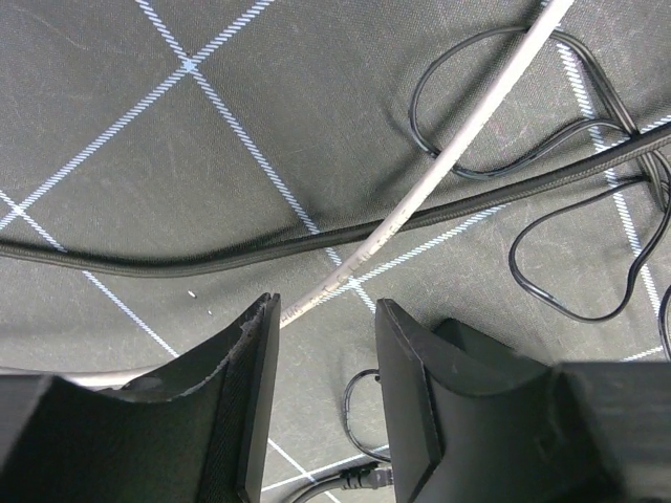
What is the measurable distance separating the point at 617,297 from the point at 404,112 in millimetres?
126

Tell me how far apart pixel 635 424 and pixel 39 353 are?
269 mm

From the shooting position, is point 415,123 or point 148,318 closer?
point 415,123

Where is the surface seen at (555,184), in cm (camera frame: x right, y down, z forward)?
(7.9, -2.5, 14.8)

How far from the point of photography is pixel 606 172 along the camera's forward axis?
154 mm

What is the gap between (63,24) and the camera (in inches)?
5.55

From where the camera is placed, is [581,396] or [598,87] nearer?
[581,396]

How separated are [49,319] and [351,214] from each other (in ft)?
0.546

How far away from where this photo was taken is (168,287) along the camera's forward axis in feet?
0.637

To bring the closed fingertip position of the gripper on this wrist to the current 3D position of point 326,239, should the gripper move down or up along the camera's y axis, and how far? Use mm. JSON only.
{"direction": "up", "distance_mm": 24}

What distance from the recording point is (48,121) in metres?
0.158

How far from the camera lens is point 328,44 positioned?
0.139 meters

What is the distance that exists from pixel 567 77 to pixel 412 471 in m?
0.134

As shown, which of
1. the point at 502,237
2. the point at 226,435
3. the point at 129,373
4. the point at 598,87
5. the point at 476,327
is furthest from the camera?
the point at 129,373

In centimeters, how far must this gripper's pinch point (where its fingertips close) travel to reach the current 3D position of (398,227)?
4.0

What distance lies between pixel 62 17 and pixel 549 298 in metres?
0.218

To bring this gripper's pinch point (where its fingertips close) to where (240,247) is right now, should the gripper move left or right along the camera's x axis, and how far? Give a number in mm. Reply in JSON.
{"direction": "left", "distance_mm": 39}

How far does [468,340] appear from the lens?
0.183m

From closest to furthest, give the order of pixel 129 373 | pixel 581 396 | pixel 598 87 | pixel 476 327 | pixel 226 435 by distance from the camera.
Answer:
pixel 581 396 < pixel 226 435 < pixel 598 87 < pixel 476 327 < pixel 129 373

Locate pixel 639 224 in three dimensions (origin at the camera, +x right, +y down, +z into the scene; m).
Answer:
(0.121, -0.012, 0.163)

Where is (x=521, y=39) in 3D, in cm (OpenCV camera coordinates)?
(6.1, -7.1, 13.4)

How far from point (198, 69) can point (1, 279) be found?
0.487 feet

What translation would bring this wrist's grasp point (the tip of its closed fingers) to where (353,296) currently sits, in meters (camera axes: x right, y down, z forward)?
(0.011, 0.001, 0.040)

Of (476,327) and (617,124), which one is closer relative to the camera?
(617,124)

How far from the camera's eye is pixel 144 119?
0.510ft

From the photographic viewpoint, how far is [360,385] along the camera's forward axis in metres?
0.218

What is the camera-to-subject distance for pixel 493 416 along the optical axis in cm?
4.5
